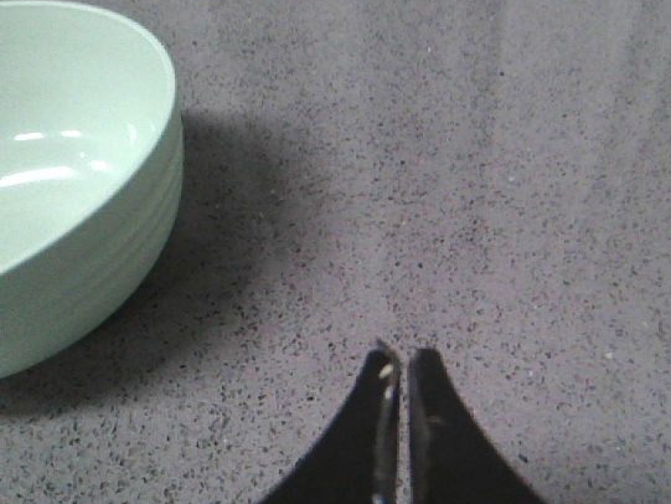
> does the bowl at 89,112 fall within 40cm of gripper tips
Yes
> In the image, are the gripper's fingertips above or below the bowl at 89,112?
Below
